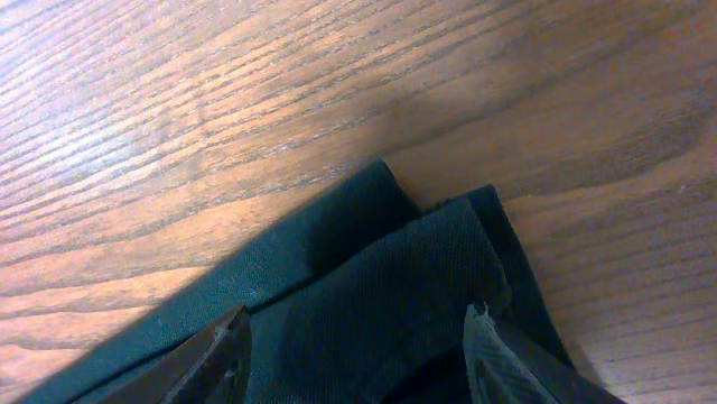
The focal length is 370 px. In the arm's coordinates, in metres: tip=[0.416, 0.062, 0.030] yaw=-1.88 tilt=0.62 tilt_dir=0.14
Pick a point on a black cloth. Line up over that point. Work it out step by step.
Black cloth: pixel (356, 282)
Where the gripper would land: (375, 318)
Offset right in the image: about -0.006 m
Offset up in the image: about 0.011 m
Image right, in the arm's axes = (cos(yaw), sin(yaw)) = (cos(-1.88), sin(-1.88)) = (-0.304, -0.953)
Image up, in the arm's axes = (-sin(yaw), cos(yaw)) = (0.953, -0.304)
Move = offset right * image right + offset up * image up = -0.006 * (-0.304, -0.953) + 0.011 * (0.953, -0.304) = (0.012, 0.002) m
New position = tip + move = (0.416, 0.062) + (0.012, 0.002) = (0.428, 0.064) m
Distance to move = sqrt(0.012^2 + 0.002^2) = 0.012 m
Lined up already (within 0.02 m)? 0.012 < 0.02, so yes
